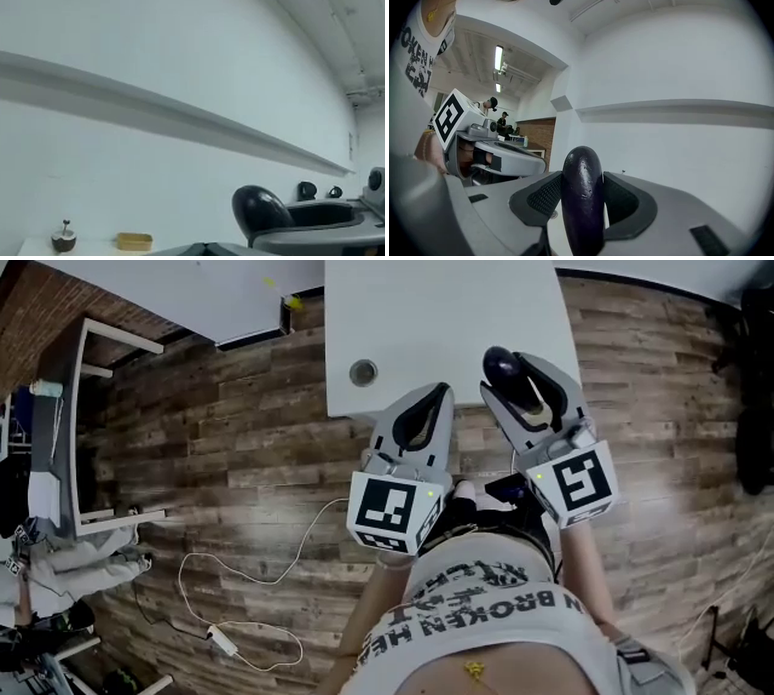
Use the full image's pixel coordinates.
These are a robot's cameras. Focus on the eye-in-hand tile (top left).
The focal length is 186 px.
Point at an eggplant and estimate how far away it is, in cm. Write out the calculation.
Pixel: (261, 208)
Edges: (236, 220), (280, 200)
Apparent size = sqrt((280 - 236)**2 + (220 - 200)**2) = 48 px
True size ~ 3.7 cm
Depth = focal length * true size / apparent size = 186 * 3.7 / 48 = 14.3 cm
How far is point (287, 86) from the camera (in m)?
1.636
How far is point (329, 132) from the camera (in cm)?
233.0
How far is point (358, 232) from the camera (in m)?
0.098
